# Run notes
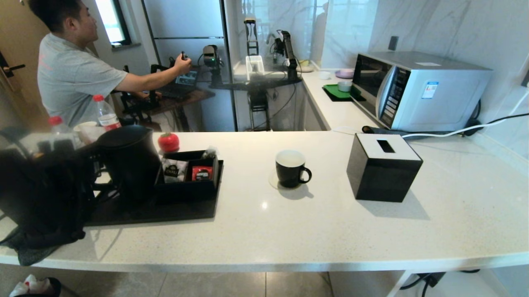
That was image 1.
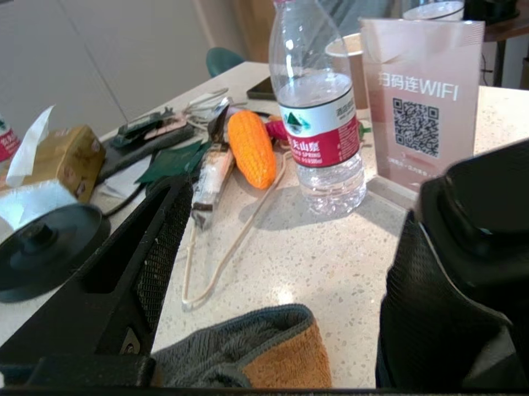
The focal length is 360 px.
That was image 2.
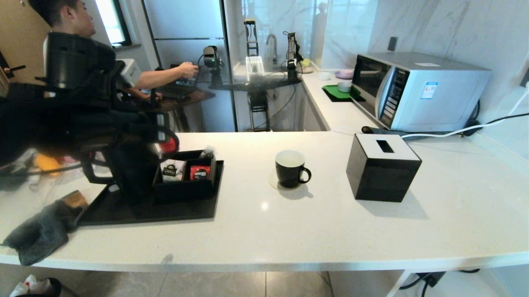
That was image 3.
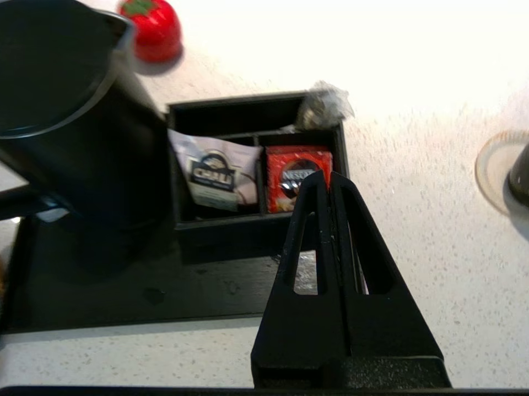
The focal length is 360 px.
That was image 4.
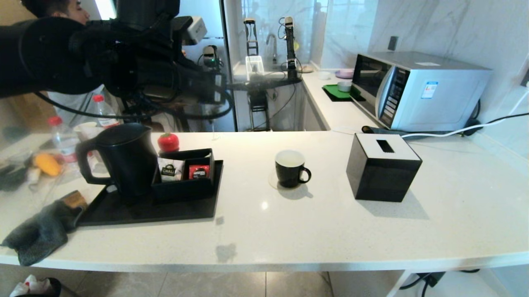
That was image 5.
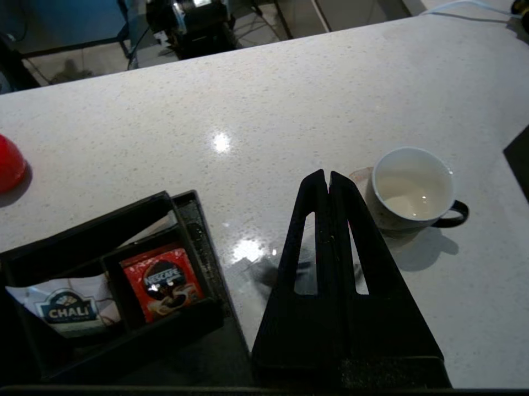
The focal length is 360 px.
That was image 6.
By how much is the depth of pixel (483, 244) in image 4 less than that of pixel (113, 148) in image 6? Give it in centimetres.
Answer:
12.5cm
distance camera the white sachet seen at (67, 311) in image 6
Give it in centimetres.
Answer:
about 34.7cm
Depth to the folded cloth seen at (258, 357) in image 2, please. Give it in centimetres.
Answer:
about 20.8cm
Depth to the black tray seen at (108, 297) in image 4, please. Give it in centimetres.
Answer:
about 37.7cm
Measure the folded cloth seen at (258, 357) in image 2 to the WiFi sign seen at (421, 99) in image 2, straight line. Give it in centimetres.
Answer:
about 21.4cm
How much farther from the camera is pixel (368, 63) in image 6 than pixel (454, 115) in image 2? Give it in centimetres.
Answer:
29.4cm
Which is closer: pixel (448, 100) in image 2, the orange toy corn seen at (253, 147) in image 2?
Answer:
pixel (448, 100) in image 2
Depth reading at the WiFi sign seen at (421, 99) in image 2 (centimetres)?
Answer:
about 26.1cm
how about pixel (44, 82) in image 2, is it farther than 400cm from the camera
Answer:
no
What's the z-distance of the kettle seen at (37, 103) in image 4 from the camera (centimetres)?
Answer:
about 24.6cm
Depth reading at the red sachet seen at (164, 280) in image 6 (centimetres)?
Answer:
about 36.9cm
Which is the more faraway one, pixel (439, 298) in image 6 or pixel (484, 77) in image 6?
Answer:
pixel (484, 77) in image 6
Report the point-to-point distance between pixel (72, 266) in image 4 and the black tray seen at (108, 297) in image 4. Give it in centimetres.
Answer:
about 5.3cm
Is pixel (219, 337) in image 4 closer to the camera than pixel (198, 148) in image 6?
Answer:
yes
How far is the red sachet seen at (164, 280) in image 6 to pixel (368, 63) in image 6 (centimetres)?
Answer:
about 42.3cm
